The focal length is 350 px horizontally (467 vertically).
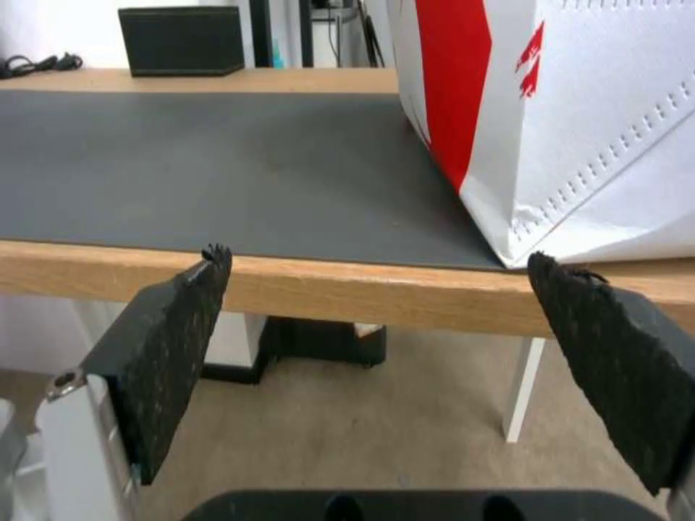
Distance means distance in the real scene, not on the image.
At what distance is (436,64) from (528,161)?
0.071 meters

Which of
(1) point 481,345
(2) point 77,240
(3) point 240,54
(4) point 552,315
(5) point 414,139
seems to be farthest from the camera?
(1) point 481,345

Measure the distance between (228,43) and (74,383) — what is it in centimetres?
77.8

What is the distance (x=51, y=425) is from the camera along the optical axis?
6.5 cm

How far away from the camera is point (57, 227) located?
26.1 centimetres

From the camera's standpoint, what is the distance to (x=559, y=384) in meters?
1.227

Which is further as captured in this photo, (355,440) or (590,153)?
(355,440)

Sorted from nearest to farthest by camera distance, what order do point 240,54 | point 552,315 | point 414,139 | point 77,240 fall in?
point 552,315
point 77,240
point 414,139
point 240,54

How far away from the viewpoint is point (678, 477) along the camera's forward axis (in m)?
0.075

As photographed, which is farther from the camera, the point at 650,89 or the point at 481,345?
the point at 481,345

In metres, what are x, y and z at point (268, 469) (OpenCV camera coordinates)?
(-0.227, 0.440, 0.991)

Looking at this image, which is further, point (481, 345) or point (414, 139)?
point (481, 345)

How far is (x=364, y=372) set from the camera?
4.077ft

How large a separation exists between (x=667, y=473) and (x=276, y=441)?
1083 millimetres

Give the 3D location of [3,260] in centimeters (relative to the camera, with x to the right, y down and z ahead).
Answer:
(-24.3, 0.0, 24.6)

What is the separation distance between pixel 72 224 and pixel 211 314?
0.751ft

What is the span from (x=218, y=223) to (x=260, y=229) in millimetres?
34

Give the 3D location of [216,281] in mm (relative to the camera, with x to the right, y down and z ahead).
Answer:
(-44, 5, 115)

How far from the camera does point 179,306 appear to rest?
93 millimetres

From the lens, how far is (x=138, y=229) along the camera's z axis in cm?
25.6

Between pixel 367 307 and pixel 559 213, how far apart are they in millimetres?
118

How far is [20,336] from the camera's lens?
126.6cm

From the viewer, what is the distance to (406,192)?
0.292 metres
